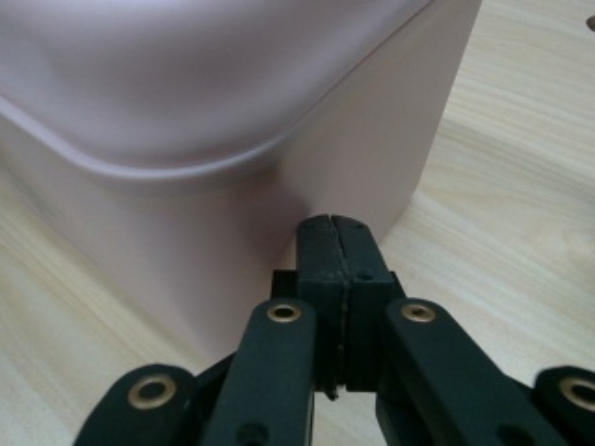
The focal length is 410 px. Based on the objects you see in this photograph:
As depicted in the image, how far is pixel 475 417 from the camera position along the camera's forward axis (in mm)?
50

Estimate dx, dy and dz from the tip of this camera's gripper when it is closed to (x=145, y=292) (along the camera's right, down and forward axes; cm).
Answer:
(-6.4, 2.0, 3.7)

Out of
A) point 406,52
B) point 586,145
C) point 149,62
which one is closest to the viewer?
point 149,62

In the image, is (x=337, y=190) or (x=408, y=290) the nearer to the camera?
(x=337, y=190)

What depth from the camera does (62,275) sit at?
19.7 cm

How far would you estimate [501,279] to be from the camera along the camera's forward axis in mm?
196

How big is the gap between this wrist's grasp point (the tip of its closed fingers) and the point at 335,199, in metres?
0.015

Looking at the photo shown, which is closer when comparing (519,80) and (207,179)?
(207,179)

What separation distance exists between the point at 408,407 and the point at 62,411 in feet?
0.493

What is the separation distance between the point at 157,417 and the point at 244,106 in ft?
0.161

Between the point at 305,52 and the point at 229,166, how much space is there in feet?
0.083

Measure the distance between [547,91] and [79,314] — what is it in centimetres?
33.1

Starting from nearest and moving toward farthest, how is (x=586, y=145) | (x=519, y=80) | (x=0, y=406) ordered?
(x=0, y=406) → (x=586, y=145) → (x=519, y=80)

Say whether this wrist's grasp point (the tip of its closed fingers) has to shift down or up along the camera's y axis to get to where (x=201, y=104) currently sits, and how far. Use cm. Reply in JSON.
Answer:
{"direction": "up", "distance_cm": 2.6}

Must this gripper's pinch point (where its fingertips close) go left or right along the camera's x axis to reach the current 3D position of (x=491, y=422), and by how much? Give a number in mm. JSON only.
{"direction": "right", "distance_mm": 16}

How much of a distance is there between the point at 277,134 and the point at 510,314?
0.529 feet

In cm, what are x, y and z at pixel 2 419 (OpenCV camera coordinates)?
(-11.6, 7.8, 15.7)

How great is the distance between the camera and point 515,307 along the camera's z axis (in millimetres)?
187

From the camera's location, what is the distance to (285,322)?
0.069 m

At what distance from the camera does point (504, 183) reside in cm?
23.6

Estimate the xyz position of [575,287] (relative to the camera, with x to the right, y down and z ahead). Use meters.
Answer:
(0.133, 0.031, 0.193)

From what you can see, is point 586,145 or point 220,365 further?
point 586,145

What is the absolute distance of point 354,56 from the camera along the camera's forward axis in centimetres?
8.1

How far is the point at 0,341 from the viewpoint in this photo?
17.7 centimetres

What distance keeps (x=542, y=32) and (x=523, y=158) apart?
173mm

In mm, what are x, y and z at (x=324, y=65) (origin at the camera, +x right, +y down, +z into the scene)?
(5, -30, 77)

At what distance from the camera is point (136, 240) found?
0.294 feet
